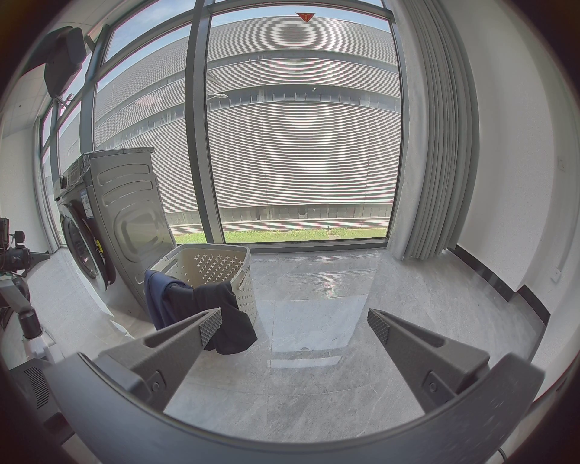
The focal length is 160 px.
Question: What's the z-distance of the basket at 207,269 from the camera? Tell me briefly.
Answer: The basket at 207,269 sits 0.696 m from the camera.

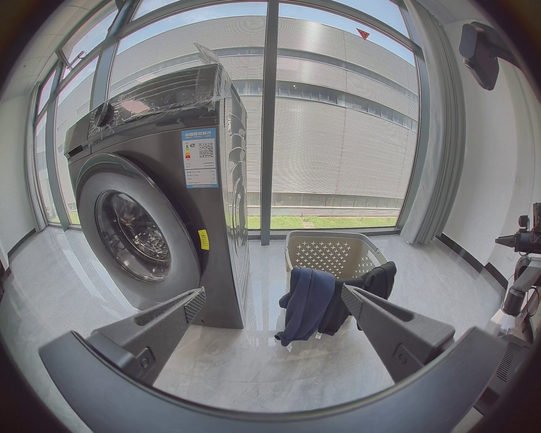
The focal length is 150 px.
Question: What's the z-distance of the blue-and-white label at 199,158 from the camera? Tell me briefly.
Answer: The blue-and-white label at 199,158 sits 0.240 m from the camera.

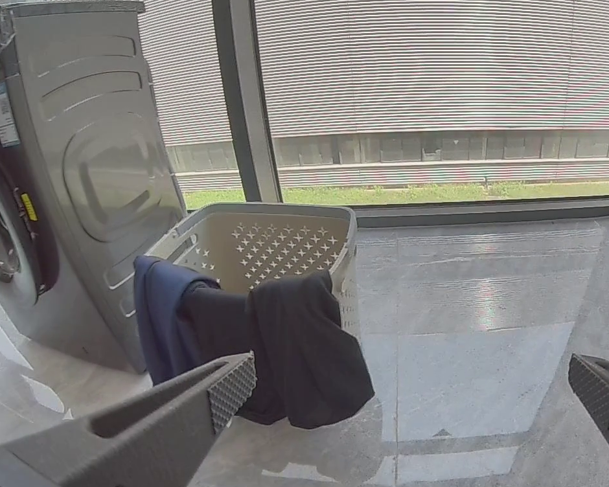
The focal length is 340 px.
Question: What's the z-distance of the basket at 267,245 from the camera? Tell me briefly.
Answer: The basket at 267,245 sits 0.793 m from the camera.

